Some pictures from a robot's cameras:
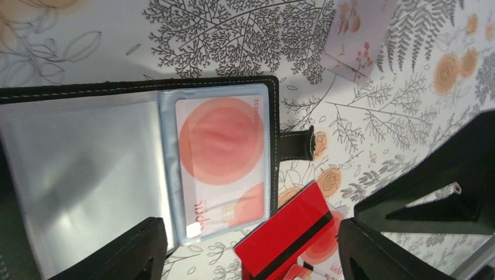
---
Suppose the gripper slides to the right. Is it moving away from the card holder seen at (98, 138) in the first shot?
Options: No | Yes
Yes

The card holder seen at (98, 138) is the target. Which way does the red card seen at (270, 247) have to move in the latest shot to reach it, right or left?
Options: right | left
left

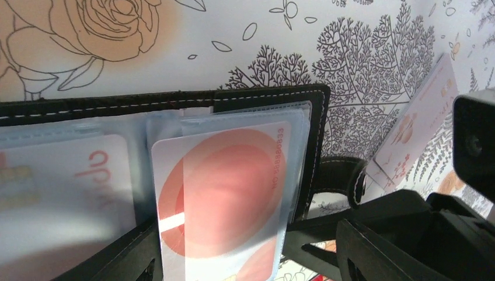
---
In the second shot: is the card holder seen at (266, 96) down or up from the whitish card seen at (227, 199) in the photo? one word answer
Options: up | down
up

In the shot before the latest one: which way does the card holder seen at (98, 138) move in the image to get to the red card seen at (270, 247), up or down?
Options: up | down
down

